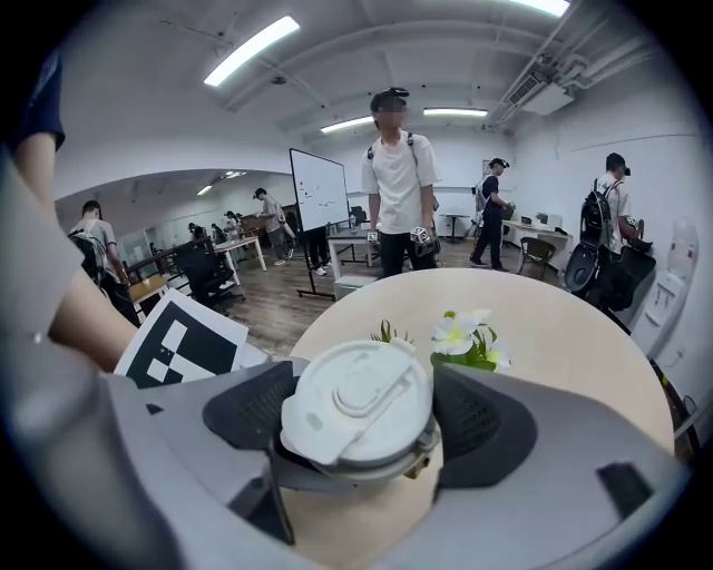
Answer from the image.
Work out how far point (370,139) is from the camera's viewpoint. A rough figure will do. Answer in a sentence.
In camera coordinates, point (370,139) has a depth of 3.5 metres.

Guess how far point (469,192) is from the lens. A rough figure will do. Answer in a sentence.
As far as I can tell, point (469,192) is 3.5 metres from the camera.

how far away is point (215,304) from the camera in this shot
A rough figure will do. Answer in a sentence.
Point (215,304) lies at roughly 2.1 metres from the camera.

between point (430,149) and point (387,279) which is further from camera
Answer in a sentence.
Of point (430,149) and point (387,279), the one sitting further away is point (430,149).

How far does point (271,300) lie from the point of view of this shot? A rough figure will do. Answer in a sentence.
Relative to the camera, point (271,300) sits at a depth of 2.1 metres.

